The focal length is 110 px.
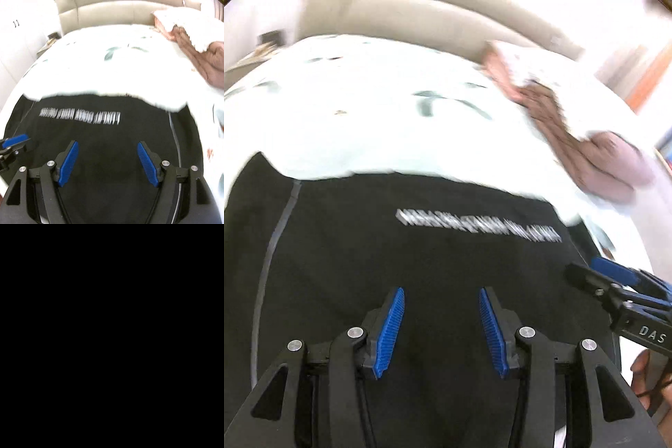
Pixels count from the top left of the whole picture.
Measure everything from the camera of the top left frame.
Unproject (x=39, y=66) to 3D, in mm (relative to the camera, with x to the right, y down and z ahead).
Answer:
(-466, -298, 517)

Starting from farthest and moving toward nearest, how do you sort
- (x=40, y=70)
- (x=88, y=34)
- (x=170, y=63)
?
(x=88, y=34) → (x=40, y=70) → (x=170, y=63)

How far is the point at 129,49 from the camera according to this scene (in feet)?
1.568

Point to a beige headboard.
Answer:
(112, 15)

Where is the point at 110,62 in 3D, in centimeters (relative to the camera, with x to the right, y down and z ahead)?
(-0.4, -20.9, 41.2)

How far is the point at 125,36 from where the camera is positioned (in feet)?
2.054

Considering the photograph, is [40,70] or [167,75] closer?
[167,75]

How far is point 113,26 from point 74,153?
1210 mm

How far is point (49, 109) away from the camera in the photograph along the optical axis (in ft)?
0.632

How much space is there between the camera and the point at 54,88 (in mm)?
355

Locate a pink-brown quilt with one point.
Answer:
(215, 62)

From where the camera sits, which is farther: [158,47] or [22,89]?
[158,47]

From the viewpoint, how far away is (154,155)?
8.2 cm

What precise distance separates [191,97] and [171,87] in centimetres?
8.0

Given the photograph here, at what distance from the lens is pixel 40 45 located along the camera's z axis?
1163 mm

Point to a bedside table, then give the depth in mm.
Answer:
(48, 43), 1081 mm

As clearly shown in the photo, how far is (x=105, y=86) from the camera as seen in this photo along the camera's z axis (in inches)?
12.80

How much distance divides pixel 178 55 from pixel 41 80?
0.737 meters

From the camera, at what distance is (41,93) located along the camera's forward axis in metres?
0.351

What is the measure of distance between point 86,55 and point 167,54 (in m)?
0.423
